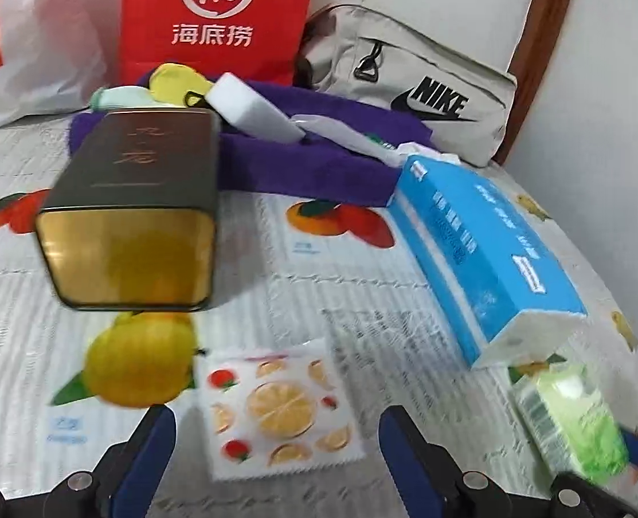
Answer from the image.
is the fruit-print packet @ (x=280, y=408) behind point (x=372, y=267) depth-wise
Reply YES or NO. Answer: NO.
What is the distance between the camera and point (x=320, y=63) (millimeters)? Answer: Roughly 434 mm.
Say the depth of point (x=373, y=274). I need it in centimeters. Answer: Roughly 22.7 cm.
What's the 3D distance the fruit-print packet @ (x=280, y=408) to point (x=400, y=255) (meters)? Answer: Roughly 0.151 m.
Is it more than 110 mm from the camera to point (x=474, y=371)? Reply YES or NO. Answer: YES.
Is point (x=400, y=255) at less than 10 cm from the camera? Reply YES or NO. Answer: NO.
